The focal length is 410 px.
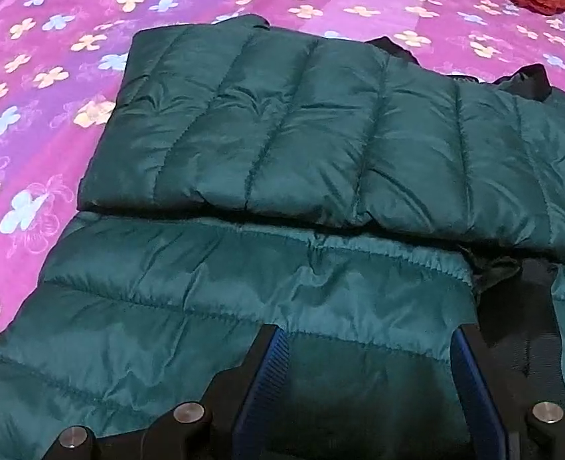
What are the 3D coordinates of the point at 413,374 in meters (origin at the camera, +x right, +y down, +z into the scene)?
(0.049, 0.057, 0.147)

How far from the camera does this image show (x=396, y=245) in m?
0.190

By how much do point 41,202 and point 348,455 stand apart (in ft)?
0.783

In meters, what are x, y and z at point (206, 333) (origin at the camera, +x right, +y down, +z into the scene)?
(-0.031, 0.041, 0.159)

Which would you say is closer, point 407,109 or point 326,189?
point 326,189

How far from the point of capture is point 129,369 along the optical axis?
0.484 feet

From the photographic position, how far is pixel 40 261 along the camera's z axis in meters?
0.213

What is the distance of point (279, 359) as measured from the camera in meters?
0.116

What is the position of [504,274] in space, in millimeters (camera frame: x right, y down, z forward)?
(107, 22, 177)

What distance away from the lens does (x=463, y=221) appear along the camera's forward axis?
173 mm

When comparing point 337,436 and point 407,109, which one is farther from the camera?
point 407,109

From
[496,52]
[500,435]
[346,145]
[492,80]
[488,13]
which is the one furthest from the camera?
[488,13]

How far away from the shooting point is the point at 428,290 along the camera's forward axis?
0.175 m

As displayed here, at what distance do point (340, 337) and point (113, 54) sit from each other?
0.364 meters

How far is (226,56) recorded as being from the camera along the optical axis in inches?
9.87

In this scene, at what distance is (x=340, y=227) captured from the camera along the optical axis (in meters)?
0.184

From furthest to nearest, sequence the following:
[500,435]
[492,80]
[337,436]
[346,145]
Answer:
1. [492,80]
2. [346,145]
3. [337,436]
4. [500,435]

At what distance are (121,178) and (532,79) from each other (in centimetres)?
32.3

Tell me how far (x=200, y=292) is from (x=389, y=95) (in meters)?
0.155

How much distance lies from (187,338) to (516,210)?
161 mm

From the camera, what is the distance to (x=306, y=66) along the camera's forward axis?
9.64 inches

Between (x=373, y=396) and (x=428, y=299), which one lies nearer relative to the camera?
(x=373, y=396)

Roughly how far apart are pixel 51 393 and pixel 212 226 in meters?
0.106
